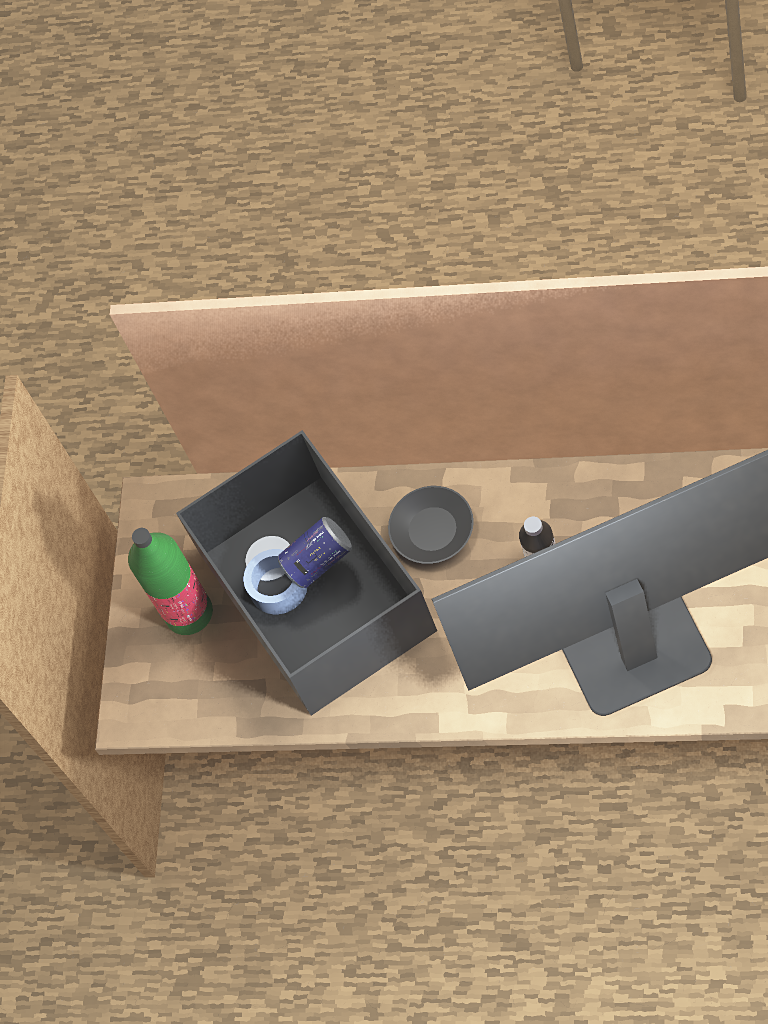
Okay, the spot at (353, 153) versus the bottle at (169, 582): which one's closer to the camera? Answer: the bottle at (169, 582)
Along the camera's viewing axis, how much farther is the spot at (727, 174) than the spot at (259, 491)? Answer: 1.02m
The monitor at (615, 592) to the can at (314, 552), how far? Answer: 0.56m
